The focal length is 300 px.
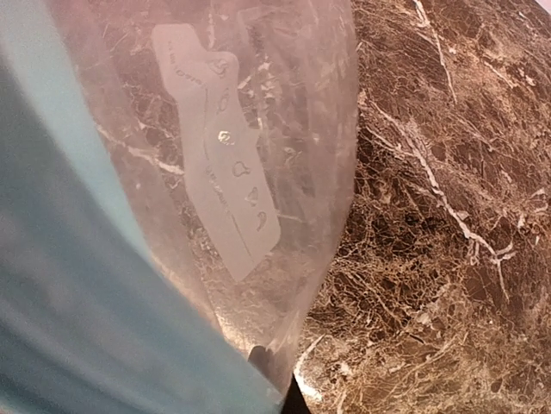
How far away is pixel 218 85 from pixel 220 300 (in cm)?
19.2

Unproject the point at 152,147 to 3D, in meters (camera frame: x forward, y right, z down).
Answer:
(0.258, -0.107, -0.056)

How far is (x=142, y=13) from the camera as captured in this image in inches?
10.86

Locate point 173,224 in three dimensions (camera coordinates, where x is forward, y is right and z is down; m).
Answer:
(0.250, -0.083, 0.015)

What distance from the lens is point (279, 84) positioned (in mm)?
248

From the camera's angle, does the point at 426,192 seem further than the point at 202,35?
No

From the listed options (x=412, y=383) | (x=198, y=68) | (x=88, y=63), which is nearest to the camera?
(x=412, y=383)

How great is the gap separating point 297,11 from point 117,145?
22.5cm

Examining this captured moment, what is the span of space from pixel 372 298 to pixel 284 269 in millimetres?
77

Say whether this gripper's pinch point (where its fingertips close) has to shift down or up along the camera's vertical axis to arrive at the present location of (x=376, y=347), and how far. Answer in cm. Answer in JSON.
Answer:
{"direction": "down", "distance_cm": 6.6}

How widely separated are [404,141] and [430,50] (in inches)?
4.29

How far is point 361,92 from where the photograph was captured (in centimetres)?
23.8

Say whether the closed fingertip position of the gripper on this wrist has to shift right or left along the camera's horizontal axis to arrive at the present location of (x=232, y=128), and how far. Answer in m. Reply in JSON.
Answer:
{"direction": "left", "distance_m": 0.031}

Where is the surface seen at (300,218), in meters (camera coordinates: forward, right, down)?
(0.237, 0.027, 0.009)

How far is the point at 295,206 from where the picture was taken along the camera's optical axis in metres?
0.238

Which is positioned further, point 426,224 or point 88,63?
point 88,63

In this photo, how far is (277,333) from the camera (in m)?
0.232

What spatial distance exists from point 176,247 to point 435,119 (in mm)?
259

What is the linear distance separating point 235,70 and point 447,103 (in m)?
0.202

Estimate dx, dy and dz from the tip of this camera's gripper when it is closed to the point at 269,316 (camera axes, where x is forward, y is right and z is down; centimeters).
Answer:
(14.1, 0.2, 3.9)

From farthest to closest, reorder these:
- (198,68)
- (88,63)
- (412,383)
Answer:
(88,63), (198,68), (412,383)

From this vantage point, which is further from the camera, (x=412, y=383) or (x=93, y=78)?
(x=93, y=78)

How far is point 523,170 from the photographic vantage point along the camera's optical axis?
0.705 ft

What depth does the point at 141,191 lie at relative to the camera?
0.841 feet

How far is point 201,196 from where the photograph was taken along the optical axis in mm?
248

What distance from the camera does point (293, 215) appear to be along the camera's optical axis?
23.8 cm

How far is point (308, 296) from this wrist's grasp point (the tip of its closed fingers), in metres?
0.143
